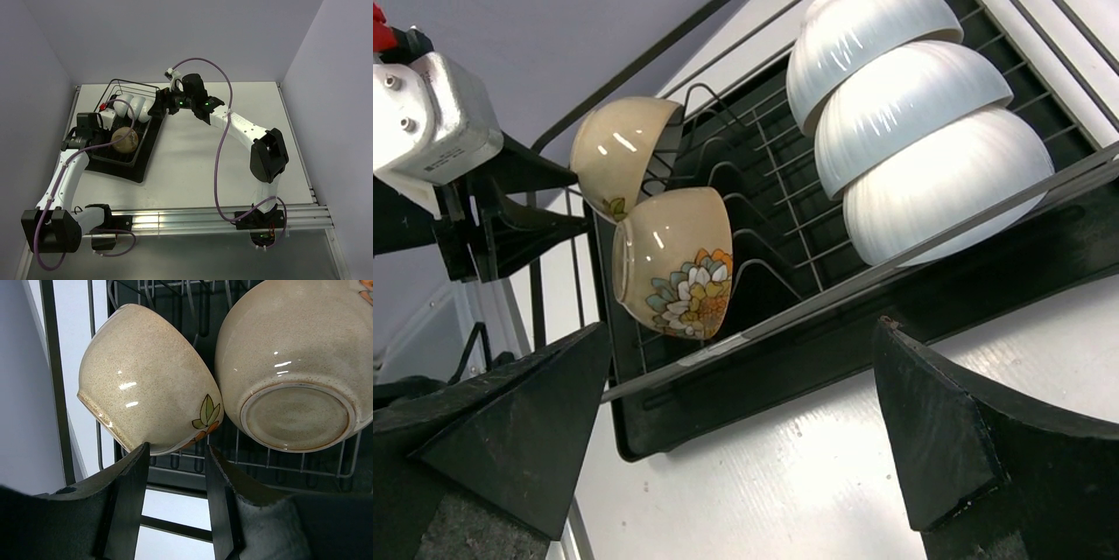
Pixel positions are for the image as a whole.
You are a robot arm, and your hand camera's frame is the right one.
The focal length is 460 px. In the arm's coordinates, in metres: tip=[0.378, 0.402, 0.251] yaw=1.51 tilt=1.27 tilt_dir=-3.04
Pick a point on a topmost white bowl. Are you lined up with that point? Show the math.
Topmost white bowl: at (874, 41)
Where the gripper would land if it went straight down: (895, 399)
Error right in the image ≈ 0.041 m (as if seen from straight overhead; perspective puts the point's pixel left of the landing spot)
Error up in the image ≈ 0.180 m
Image right, in the arm's axes = (cos(yaw), sin(yaw)) = (cos(1.51), sin(1.51)) = (0.061, 0.998)
Image up, in the arm's axes = (-sin(yaw), cos(yaw)) = (-0.998, 0.061)
Move = error right × image right + error up × image up = 0.041 × (0.061, 0.998) + 0.180 × (-0.998, 0.061) = (-0.177, 0.052) m
Target = tip + move = (0.378, 0.402) + (-0.177, 0.052) = (0.201, 0.454) m
Length of the move = √((-0.177)² + 0.052²) = 0.184 m
Lined up (within 0.02 m)? 0.184 ≥ 0.02, so no
